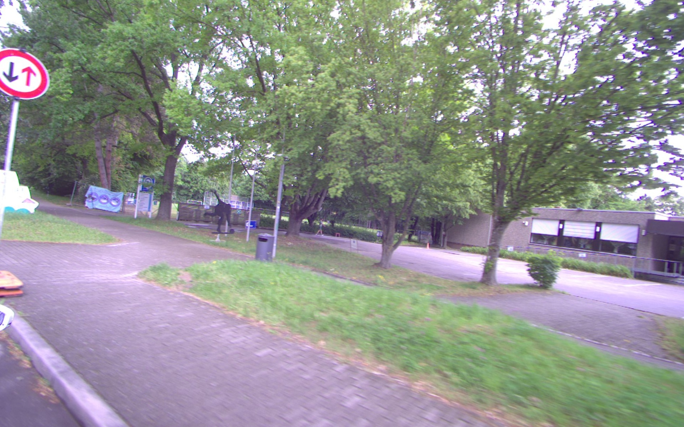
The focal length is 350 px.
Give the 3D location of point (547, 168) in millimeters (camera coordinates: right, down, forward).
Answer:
(6468, -1677, 11140)

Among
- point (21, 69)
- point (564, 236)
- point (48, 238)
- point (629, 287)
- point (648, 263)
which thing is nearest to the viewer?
point (21, 69)

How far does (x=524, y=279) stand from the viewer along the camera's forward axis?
58.6 ft

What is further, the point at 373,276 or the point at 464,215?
the point at 464,215

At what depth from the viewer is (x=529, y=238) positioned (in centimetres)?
3040

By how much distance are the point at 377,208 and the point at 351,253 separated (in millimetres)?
5215

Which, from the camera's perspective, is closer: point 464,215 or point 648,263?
point 648,263

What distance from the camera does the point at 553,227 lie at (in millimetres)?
28878

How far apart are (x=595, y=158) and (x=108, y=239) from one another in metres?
15.0

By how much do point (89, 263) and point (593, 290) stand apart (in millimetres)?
19153

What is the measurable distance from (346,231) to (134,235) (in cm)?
2734

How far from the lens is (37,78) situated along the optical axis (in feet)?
15.1

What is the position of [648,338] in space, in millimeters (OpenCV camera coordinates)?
(7349, 2673, 8460)

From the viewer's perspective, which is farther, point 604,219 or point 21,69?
point 604,219

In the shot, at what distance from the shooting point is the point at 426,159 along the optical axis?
46.4ft

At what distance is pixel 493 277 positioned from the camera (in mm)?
12777

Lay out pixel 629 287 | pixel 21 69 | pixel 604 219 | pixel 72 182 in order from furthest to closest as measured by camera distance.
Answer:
pixel 72 182 > pixel 604 219 > pixel 629 287 > pixel 21 69

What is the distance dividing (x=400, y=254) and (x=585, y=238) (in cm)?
1536

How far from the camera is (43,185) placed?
3878 centimetres

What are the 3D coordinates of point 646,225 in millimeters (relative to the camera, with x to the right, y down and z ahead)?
(20415, 184, 23737)

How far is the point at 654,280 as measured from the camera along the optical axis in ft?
74.4

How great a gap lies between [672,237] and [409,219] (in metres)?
23.3

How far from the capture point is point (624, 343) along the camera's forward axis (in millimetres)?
7835
